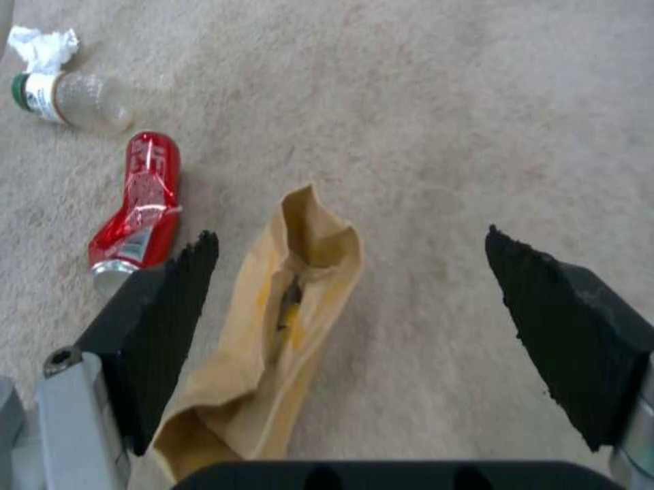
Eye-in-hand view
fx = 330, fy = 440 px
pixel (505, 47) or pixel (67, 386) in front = pixel (67, 386)
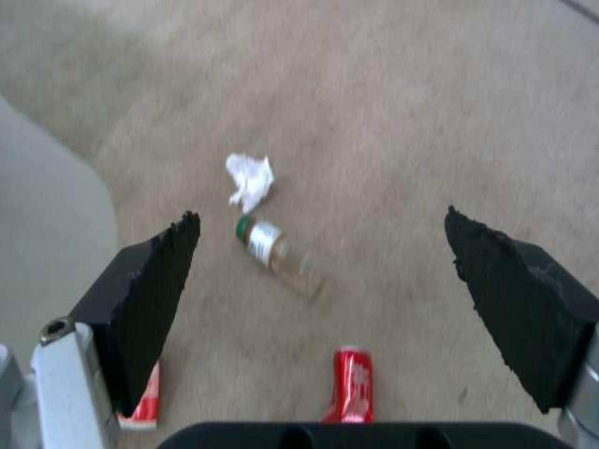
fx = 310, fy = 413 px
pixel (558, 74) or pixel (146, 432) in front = pixel (146, 432)
